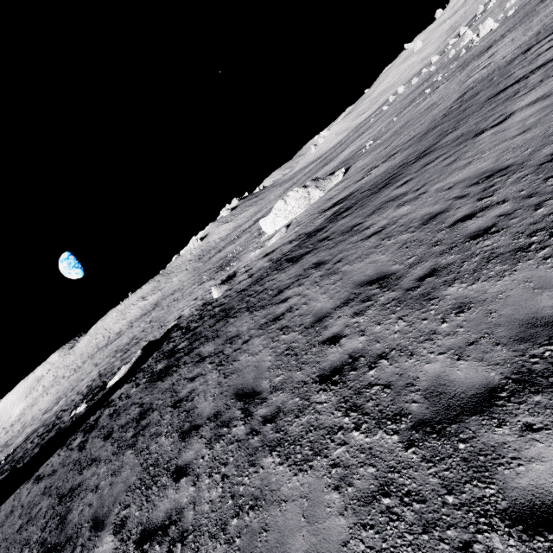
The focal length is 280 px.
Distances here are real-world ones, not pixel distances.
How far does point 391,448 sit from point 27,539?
33.7 feet

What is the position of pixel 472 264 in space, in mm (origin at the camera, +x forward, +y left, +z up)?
(4902, -3470, 207)

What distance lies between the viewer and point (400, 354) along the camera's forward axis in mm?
4355

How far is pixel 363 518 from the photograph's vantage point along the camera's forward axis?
287 cm

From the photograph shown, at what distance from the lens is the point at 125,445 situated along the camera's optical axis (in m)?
8.51

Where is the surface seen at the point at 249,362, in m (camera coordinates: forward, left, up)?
(7.75, 0.76, -2.41)

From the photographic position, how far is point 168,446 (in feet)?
22.2

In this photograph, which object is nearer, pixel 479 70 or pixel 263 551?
pixel 263 551

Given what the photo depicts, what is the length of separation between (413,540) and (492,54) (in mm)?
30358

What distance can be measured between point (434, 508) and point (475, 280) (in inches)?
133

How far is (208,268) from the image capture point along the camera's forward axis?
150 ft

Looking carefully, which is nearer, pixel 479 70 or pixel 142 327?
pixel 479 70

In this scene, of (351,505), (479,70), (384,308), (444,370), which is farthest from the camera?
(479,70)

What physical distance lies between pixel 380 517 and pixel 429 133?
1847 centimetres

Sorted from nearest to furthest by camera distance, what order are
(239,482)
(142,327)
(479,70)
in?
(239,482), (479,70), (142,327)

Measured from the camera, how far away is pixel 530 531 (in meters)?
2.09

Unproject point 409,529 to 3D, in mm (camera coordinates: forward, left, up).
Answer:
(2561, -1236, -2340)

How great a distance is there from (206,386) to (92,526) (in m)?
3.65

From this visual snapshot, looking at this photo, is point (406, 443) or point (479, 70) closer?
point (406, 443)

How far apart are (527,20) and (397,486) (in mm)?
34948

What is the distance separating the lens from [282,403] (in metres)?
5.30

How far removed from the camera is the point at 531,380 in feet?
9.42

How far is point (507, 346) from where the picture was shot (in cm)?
332
